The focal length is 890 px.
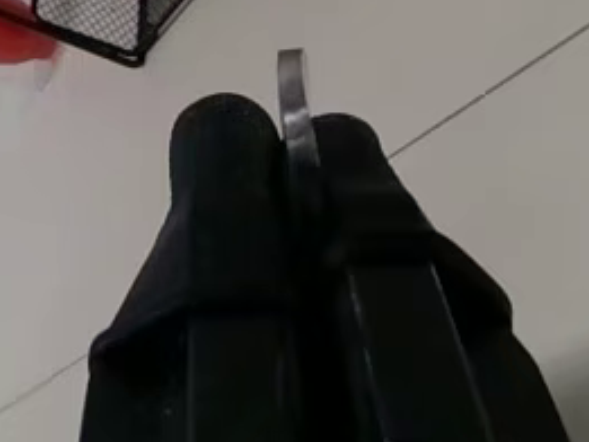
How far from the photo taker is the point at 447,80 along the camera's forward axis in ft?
0.962

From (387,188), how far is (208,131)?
0.020 meters

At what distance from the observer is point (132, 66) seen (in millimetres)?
506

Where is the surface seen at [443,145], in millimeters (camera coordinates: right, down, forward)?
(47, -25, 288)

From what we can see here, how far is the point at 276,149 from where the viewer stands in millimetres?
92

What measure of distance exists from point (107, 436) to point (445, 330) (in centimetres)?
2.5

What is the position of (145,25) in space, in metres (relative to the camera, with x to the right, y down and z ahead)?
(-0.089, -0.117, 0.514)

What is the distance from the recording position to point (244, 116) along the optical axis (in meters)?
0.093

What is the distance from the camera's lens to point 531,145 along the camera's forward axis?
0.846 ft

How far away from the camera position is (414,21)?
0.315 metres

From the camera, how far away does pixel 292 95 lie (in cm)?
10.2

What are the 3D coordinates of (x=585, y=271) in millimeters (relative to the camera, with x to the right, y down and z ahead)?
(72, 12, 234)

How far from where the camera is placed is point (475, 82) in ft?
0.929

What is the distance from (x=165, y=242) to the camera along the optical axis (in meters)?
0.076
